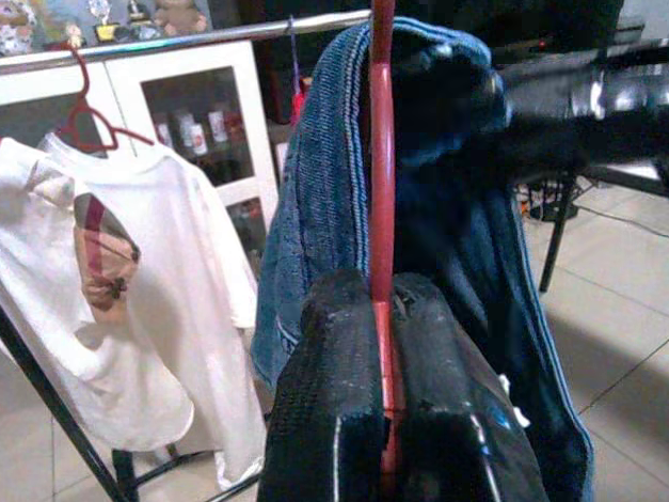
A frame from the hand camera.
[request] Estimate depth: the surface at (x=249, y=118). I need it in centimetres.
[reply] Roughly 113.2 cm
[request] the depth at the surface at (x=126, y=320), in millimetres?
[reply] Roughly 598 mm
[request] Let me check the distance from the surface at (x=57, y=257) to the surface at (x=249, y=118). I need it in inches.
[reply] Roughly 26.6 in
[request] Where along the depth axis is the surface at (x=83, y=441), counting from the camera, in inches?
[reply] Roughly 29.8 in
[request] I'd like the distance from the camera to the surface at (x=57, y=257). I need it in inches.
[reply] Roughly 22.6 in
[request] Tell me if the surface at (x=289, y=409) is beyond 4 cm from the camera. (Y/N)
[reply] Y
